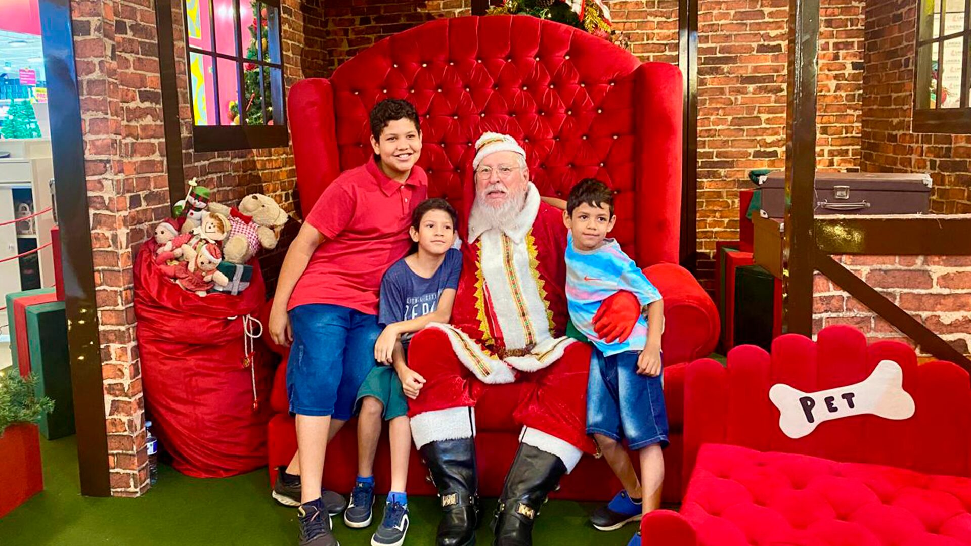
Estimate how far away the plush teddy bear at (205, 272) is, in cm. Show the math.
Edge pixels: (204, 243), (204, 295)
True span ≈ 20.2 cm
Apparent span = 295 − 243 = 52 px
Focal length ≈ 870 px
Depth = focal length × true span ÷ apparent span = 870 × 20.2 ÷ 52 = 338.0 cm
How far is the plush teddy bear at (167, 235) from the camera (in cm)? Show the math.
Edge pixels: (167, 219), (167, 250)
True span ≈ 12.1 cm
Apparent span = 250 − 219 = 31 px
Depth = focal length × true span ÷ apparent span = 870 × 12.1 ÷ 31 = 339.6 cm
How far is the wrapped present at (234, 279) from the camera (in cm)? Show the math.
Edge pixels: (217, 268), (252, 276)
True span ≈ 14.2 cm
Apparent span = √((252 − 217)² + (276 − 268)²) = 36 px
Depth = focal length × true span ÷ apparent span = 870 × 14.2 ÷ 36 = 343.2 cm
